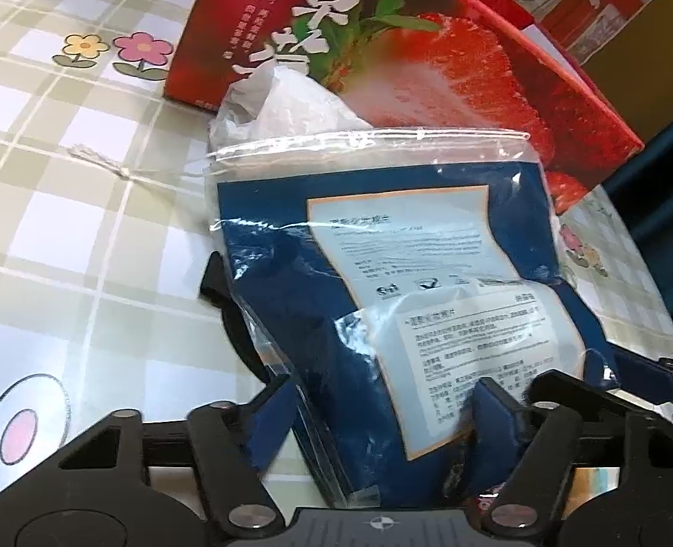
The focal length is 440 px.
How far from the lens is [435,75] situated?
218 millimetres

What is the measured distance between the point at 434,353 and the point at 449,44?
0.529 feet

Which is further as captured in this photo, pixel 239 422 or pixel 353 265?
pixel 353 265

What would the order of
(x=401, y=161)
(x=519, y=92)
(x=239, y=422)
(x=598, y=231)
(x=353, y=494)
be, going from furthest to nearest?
1. (x=598, y=231)
2. (x=519, y=92)
3. (x=401, y=161)
4. (x=353, y=494)
5. (x=239, y=422)

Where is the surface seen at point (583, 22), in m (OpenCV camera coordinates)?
(0.352, -0.374, 0.497)

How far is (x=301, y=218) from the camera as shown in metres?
0.16

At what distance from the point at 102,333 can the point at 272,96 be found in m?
0.12

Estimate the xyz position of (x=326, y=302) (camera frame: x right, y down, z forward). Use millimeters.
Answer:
(-3, 9, 141)

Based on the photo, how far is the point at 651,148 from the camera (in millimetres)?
657

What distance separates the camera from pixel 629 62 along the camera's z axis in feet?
1.79

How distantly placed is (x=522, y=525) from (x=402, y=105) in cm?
22.4

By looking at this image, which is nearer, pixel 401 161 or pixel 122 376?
pixel 122 376

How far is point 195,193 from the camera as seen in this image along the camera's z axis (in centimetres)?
19.9

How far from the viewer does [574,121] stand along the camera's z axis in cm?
24.1

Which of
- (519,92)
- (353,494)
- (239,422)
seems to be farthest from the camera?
(519,92)

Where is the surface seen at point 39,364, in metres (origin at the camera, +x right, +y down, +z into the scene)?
(-0.103, 0.031, 0.124)

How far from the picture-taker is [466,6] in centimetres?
18.4

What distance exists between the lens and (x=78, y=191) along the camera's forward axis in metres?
0.17

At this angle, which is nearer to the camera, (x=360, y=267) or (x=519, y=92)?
(x=360, y=267)

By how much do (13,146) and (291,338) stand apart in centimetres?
15.8

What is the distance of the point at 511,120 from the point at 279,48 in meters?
0.14

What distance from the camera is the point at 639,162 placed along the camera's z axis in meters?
0.68

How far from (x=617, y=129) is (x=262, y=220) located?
0.24 m
